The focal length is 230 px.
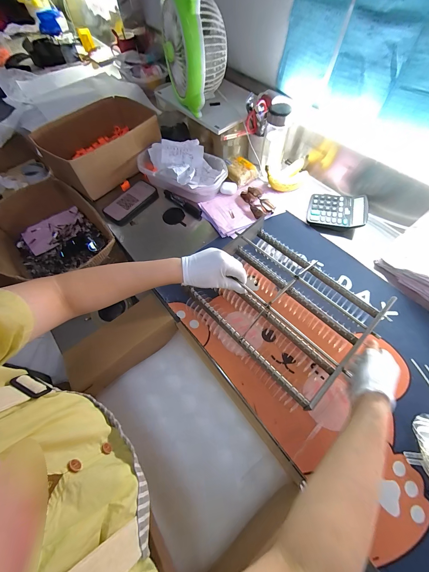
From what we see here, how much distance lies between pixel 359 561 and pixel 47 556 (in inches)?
10.88

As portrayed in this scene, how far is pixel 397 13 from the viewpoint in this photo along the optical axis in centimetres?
43.2

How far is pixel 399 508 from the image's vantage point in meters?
0.364

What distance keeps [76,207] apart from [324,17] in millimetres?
869

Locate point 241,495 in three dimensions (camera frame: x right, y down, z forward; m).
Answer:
(0.049, 0.372, 0.417)

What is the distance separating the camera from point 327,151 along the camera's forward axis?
0.734 meters

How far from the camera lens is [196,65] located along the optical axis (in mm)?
576

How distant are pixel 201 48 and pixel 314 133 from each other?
1.224 ft

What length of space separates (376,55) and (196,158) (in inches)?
17.93

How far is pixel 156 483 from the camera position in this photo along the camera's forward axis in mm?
454

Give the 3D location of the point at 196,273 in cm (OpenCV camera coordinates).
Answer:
(-3.3, -2.2, 42.3)

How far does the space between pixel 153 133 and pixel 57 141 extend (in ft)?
1.099

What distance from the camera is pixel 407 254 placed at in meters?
0.598

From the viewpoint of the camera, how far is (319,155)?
2.353ft

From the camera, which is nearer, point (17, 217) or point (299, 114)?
point (299, 114)

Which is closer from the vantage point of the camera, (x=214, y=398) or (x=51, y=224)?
(x=214, y=398)

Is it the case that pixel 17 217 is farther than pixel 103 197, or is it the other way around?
pixel 17 217

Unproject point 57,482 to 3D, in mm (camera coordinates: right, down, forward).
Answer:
(-143, 179, 215)

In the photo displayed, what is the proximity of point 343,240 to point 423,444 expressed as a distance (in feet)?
1.531

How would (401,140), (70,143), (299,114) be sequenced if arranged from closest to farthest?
(401,140) → (299,114) → (70,143)

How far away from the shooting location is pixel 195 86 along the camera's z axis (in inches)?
23.49

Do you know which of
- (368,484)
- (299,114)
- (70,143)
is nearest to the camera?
(368,484)

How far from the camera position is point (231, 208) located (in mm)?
673
